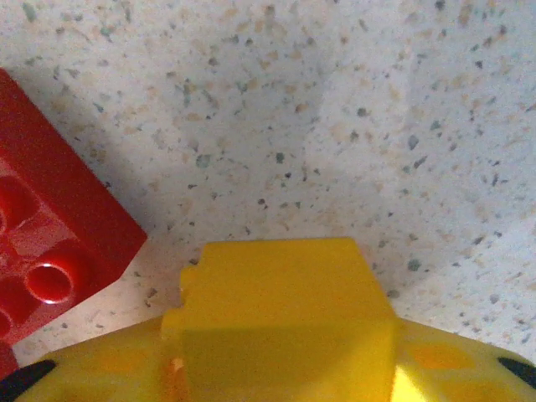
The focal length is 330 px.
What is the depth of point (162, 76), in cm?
7.0
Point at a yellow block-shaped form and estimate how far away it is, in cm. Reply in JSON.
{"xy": [289, 320], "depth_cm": 6.1}
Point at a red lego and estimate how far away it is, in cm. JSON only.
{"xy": [69, 240], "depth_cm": 6.4}
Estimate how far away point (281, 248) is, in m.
0.081
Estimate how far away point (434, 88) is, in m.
0.073
